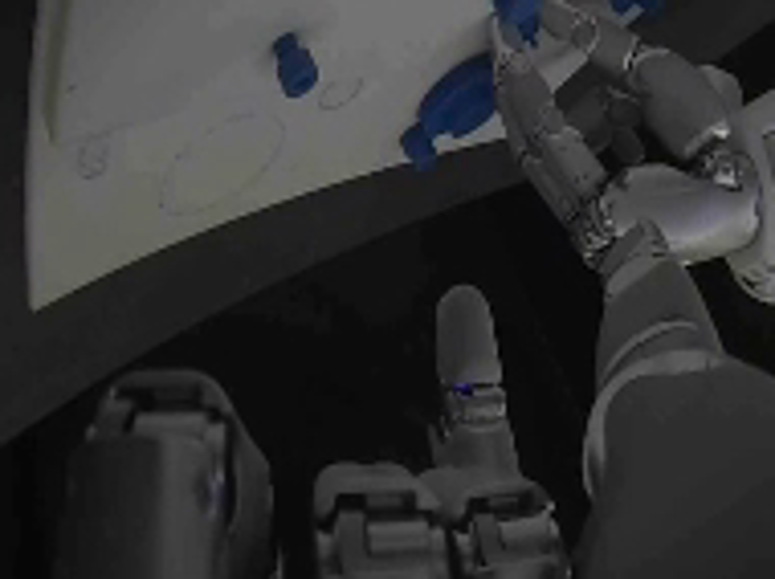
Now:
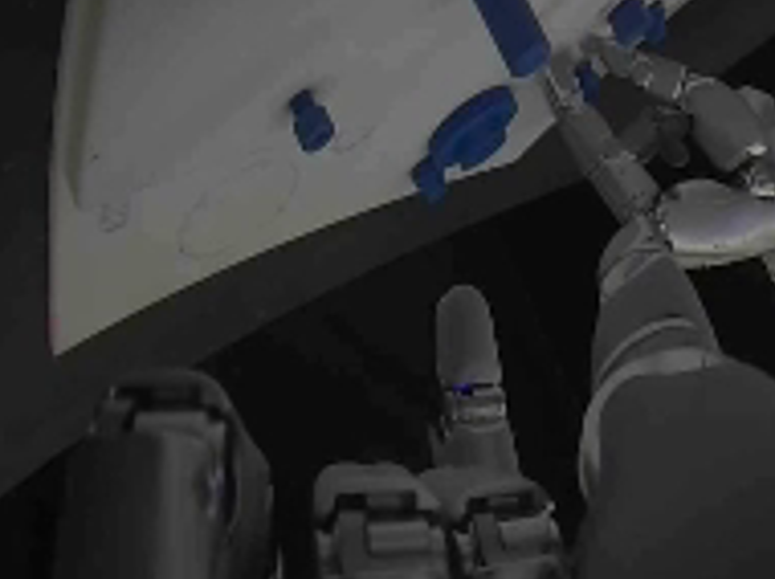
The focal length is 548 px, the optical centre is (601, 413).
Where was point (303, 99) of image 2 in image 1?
[288, 43]
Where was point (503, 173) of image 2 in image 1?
[496, 148]
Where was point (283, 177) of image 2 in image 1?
[268, 131]
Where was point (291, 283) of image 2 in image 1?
[277, 250]
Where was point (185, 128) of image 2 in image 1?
[166, 64]
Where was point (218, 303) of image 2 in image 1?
[201, 267]
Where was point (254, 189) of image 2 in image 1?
[239, 143]
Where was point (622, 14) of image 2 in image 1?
out of view
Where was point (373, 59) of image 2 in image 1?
[361, 5]
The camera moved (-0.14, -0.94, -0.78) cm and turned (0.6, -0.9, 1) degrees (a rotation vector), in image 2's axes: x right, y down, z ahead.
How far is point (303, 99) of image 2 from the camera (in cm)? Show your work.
Match in image 1: (288, 43)
Lens distortion: too large to triangulate
Depth by eye ≈ 16.0 cm
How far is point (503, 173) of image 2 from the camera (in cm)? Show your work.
Match in image 1: (496, 148)
Lens distortion: too large to triangulate
Depth by eye ≈ 51.0 cm
